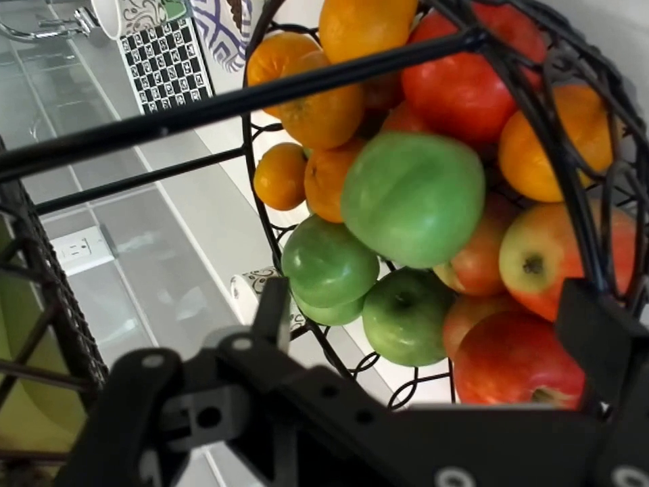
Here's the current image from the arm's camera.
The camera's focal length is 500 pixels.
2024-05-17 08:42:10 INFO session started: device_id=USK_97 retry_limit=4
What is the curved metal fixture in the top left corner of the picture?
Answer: Faucet
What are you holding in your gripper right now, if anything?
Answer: Nothing that I can see
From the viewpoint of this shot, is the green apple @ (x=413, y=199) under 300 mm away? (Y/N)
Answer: Y
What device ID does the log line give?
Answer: USK_97
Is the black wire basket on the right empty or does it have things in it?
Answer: The basket is full of fruit.
